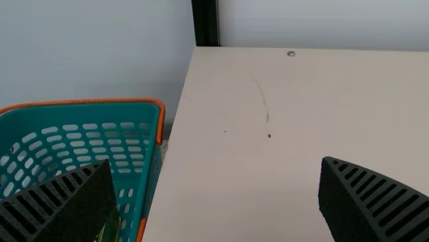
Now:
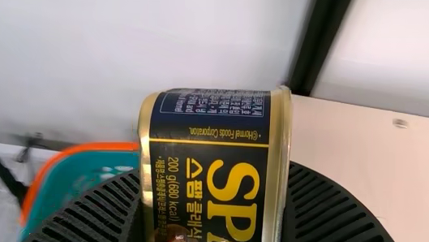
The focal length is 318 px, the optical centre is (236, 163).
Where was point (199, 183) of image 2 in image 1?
out of view
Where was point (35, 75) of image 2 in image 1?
[3, 79]
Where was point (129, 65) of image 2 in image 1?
[77, 54]
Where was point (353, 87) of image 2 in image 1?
[257, 41]
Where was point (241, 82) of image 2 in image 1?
[168, 54]
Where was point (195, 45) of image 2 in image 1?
[123, 23]
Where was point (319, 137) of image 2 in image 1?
[222, 67]
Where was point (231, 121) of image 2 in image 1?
moved
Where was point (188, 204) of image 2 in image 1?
out of view
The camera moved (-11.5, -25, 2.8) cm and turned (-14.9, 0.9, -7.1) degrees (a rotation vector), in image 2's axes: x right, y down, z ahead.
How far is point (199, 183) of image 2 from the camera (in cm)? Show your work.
Same point in image 1: out of view, so can't triangulate
Depth: about 10.0 cm
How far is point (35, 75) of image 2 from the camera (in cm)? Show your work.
Same point in image 1: (3, 79)
Lens distortion: small
Corrected for the turn = (3, 79) rotated by (14.9, -0.9, 7.1) degrees = (-16, -54)
Parallax in y = -54 - 75 = -129 px
Pixels from centre = -54 - 163 = -217 px
Depth = (focal length * move down - pixels from centre * move ahead) / parallax = (318 * (-25) - (-217) * 2.8) / (-129) = (-7950 - (-607.6)) / (-129) = -7342.4 / (-129) = 56.9 cm
